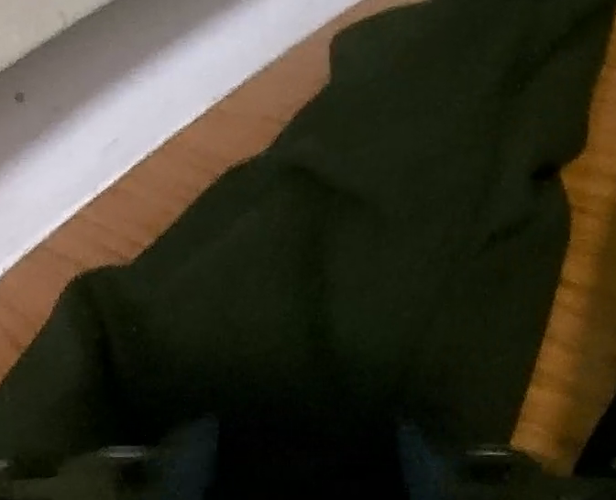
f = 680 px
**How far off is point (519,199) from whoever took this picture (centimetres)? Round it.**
Approx. 20 cm.

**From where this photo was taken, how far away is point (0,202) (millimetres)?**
Approx. 264 mm.

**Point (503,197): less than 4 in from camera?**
No.

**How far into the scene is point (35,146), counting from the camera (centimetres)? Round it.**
Approx. 27 cm.

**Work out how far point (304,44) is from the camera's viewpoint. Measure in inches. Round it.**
Approx. 15 in.

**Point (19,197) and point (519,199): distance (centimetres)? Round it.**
Approx. 20 cm.

